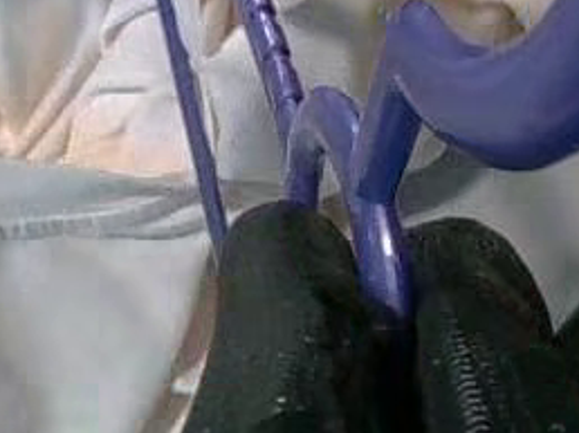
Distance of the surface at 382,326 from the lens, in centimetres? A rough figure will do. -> about 8 centimeters
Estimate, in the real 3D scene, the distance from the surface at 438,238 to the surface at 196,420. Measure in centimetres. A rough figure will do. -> about 3 centimeters
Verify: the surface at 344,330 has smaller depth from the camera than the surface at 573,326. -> yes
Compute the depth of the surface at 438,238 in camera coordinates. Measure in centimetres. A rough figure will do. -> about 8 centimeters
